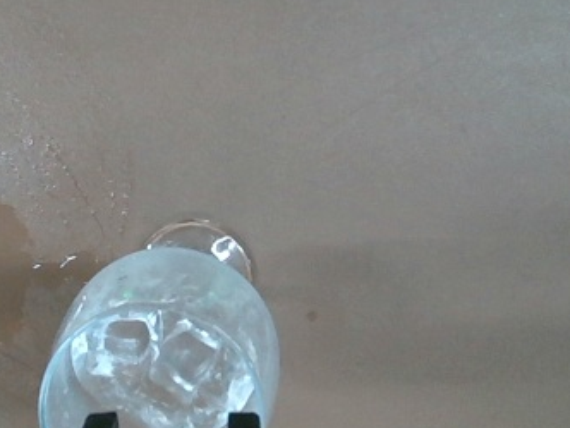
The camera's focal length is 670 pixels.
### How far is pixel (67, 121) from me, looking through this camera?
35.7 cm

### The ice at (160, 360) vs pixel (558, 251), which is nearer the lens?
the ice at (160, 360)

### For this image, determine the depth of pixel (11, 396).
36.7 cm

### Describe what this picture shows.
A clear stemmed glass holding ice cubes stands on a brownish-grey surface with wet patches and droplets at the left, and two dark gripper tips show at the bottom edge.

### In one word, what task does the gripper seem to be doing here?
Serving

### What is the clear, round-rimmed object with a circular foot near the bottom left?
a stemmed glass

